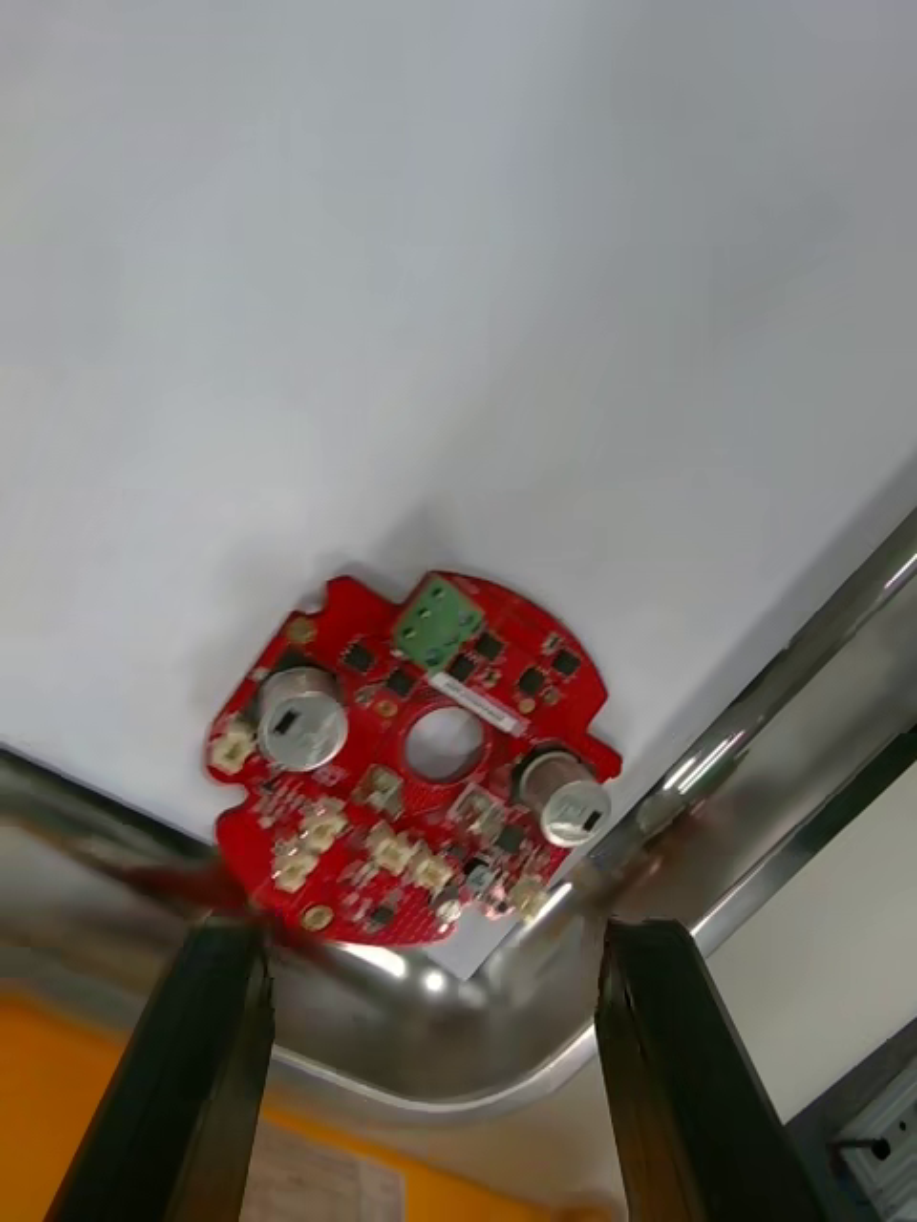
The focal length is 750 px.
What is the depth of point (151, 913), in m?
0.16
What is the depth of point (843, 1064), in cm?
25.7
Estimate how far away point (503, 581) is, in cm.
16.3
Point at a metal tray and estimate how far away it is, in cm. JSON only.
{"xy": [763, 743], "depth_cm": 17.9}
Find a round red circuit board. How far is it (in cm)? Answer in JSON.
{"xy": [425, 757], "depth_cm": 17.1}
